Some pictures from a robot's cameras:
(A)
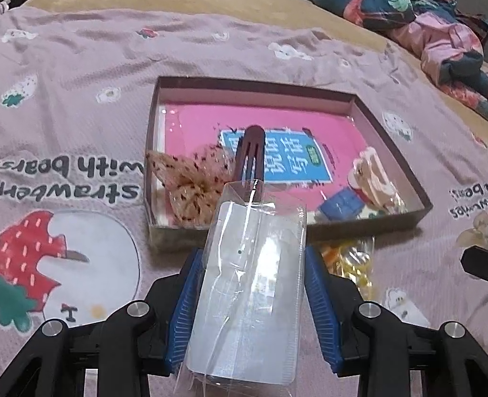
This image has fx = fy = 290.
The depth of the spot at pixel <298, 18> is 0.810 m.
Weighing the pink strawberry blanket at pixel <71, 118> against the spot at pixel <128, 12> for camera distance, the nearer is the pink strawberry blanket at pixel <71, 118>.
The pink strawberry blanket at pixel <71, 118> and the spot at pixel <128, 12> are 0.386 m apart.
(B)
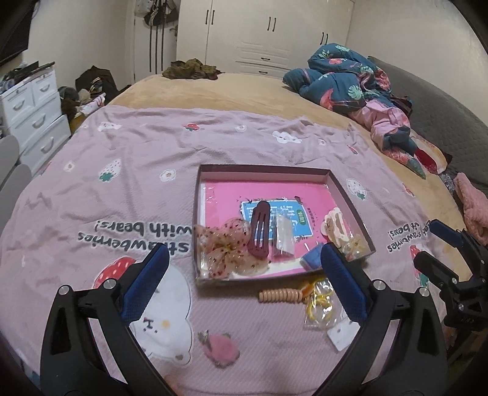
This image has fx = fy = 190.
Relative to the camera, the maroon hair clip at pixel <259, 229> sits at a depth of 0.306 m.
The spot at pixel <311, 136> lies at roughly 0.596 m from the camera.
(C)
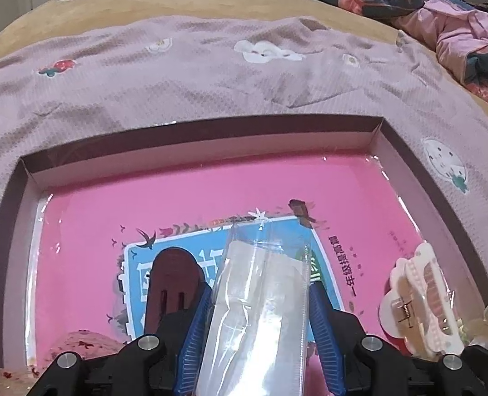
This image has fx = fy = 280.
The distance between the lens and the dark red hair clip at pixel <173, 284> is 0.132 m.
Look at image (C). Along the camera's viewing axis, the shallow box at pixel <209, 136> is 0.198 m out.
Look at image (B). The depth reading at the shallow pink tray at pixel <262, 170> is 0.391 m.
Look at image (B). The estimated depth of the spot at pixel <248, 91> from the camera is 0.968 m.
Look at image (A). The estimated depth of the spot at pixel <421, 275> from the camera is 0.270 m.
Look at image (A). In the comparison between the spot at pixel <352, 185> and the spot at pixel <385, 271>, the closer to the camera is the spot at pixel <385, 271>.
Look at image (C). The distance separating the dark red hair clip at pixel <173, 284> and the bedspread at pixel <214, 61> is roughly 0.262 m.
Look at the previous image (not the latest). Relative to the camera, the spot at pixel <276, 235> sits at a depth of 0.291 m.
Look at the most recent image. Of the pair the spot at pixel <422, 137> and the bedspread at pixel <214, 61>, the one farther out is the bedspread at pixel <214, 61>.
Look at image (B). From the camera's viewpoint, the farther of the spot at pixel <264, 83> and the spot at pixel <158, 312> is the spot at pixel <264, 83>.
